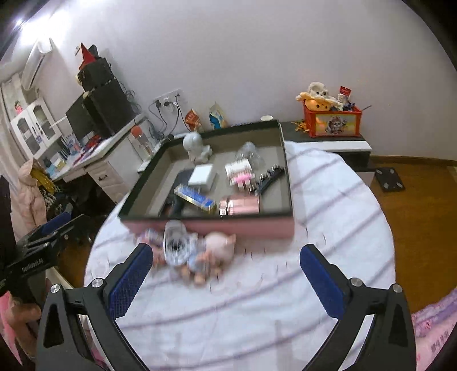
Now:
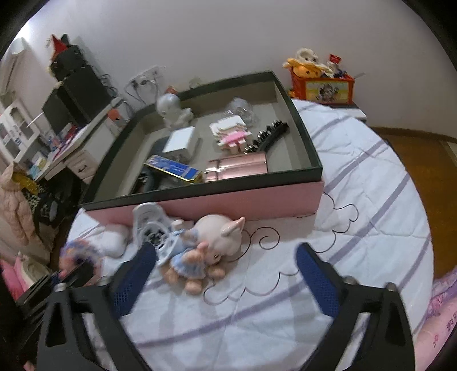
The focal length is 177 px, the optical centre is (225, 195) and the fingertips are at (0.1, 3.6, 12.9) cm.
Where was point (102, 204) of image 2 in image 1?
[136, 219]
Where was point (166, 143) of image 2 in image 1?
[191, 176]
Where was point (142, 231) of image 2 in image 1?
[168, 240]
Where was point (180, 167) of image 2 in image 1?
[200, 197]
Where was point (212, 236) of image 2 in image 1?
[215, 247]
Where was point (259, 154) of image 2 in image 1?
[256, 196]
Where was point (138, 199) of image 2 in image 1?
[166, 218]
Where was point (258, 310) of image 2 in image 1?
[246, 299]
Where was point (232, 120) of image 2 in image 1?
[242, 164]
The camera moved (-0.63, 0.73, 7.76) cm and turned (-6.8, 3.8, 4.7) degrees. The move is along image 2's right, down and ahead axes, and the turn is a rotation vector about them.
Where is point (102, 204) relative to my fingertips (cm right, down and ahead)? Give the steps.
Same point in image 1: (136, 219)
Lens distortion: too large to triangulate
Depth ≈ 16.6 cm
Right of the camera ≈ -14.0 cm
Down from the camera ≈ 1.0 cm
Offset = (right, down, depth) - fingertips = (-14.0, 1.0, 16.6) - (0.1, 3.6, 12.9) = (-14.1, -2.6, 3.7) cm
Between the fingers? no
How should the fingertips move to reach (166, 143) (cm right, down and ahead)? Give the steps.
Same point in image 1: (191, 176)
Lens distortion: too large to triangulate
Depth ≈ 26.1 cm
Right of the camera ≈ -9.3 cm
Down from the camera ≈ -8.4 cm
Offset = (right, down, depth) - fingertips = (-9.3, -8.4, 26.1) - (0.1, 3.6, 12.9) = (-9.4, -12.0, 13.2) cm
Between the fingers? no
